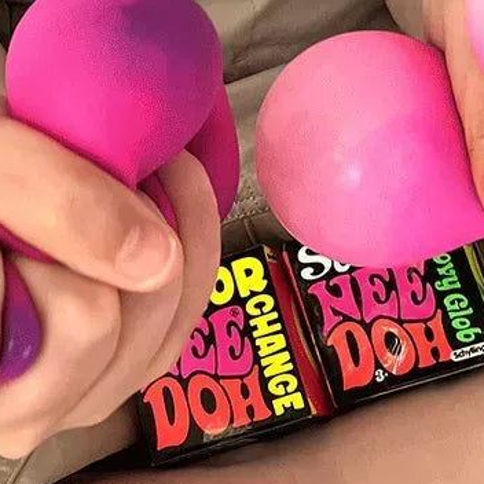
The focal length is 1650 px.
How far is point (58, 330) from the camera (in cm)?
36.9
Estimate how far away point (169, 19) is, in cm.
37.9
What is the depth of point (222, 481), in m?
0.576
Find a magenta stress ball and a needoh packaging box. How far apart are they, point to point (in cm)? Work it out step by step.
Magenta stress ball: pixel (58, 87), depth: about 37.7 cm
Needoh packaging box: pixel (237, 367), depth: about 58.0 cm
Difference across the image: about 10.7 cm
Depth difference = 58.0 - 37.7 = 20.3 cm
Distance = sqrt(difference across the image^2 + depth difference^2) = sqrt(10.7^2 + 20.3^2) = 22.9 cm
